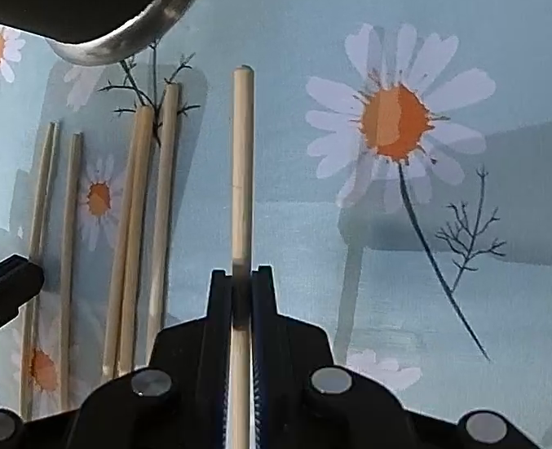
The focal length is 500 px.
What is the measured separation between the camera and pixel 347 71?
16.0 cm

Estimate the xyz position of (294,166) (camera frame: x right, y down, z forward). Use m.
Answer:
(0.006, -0.020, 0.171)

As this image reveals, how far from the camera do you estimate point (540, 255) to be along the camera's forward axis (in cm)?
13.7

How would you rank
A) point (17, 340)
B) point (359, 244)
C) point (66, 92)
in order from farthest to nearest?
point (17, 340) → point (66, 92) → point (359, 244)

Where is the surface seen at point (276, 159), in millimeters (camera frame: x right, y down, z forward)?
(0, -23, 174)

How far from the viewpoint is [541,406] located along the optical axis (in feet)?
0.449

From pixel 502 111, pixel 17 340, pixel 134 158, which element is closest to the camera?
pixel 502 111

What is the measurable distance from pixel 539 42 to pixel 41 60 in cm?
22.7

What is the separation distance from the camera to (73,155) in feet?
0.712

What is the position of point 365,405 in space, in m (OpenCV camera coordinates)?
(0.015, 0.030, 0.079)

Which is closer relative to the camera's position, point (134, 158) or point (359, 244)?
point (359, 244)

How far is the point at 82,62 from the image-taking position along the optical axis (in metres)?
0.212

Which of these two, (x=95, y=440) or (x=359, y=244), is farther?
(x=359, y=244)

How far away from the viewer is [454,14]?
0.143 meters

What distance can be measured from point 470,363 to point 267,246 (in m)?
0.081

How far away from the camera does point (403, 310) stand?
157 mm

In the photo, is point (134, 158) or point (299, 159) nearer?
point (299, 159)

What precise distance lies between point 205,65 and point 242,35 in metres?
0.019

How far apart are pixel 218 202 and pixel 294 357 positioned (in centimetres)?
10.1

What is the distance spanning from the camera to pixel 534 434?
138 millimetres

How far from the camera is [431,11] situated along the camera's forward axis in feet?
0.479

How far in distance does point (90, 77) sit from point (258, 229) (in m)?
0.111

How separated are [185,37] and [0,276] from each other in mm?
143
